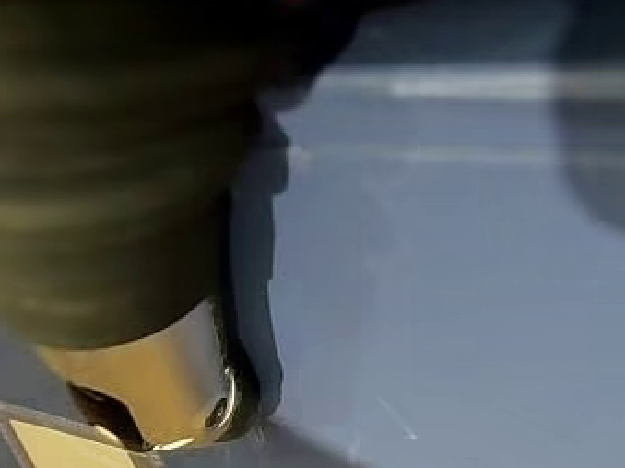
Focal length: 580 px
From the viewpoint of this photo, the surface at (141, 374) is 0.091 m away.
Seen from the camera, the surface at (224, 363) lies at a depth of 0.099 m.
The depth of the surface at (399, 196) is 0.074 m.
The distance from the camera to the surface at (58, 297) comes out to 0.078 m.
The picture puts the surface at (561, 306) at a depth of 0.073 m.
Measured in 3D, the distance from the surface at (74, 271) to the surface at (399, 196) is 0.043 m.
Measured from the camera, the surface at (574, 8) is 0.071 m away.
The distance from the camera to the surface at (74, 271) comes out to 0.075 m.
